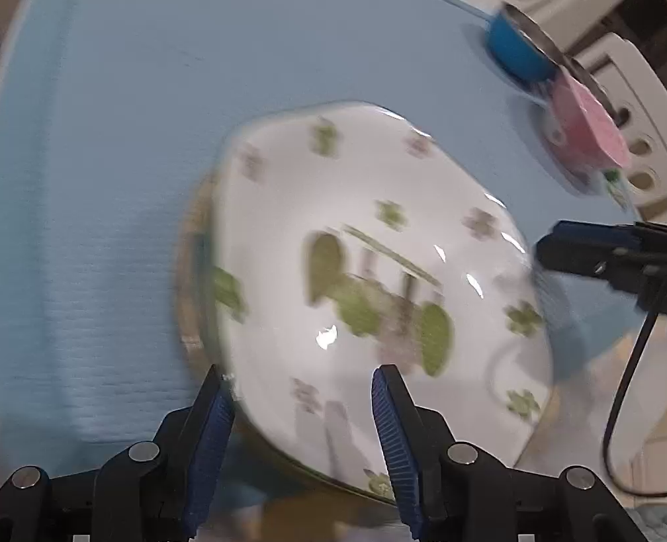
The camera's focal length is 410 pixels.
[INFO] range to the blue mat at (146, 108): 7.1in
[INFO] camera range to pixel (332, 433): 5.3in
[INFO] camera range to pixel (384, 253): 7.0in
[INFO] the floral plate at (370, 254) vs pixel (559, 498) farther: The floral plate at (370, 254)
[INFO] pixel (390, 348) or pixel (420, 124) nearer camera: Pixel (390, 348)
